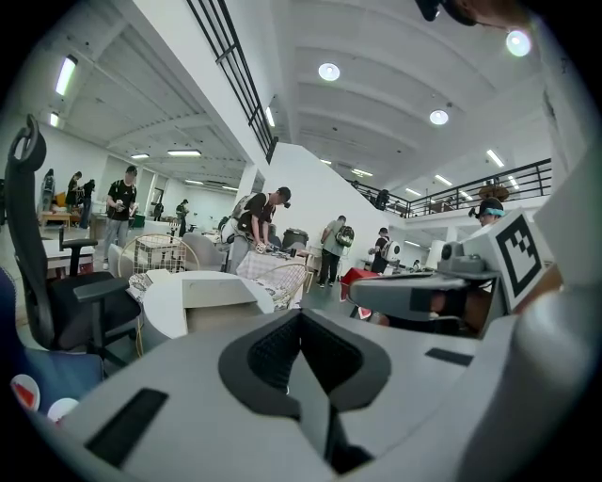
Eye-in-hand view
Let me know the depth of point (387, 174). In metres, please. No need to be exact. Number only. 6.6
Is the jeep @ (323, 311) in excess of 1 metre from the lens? not in this picture
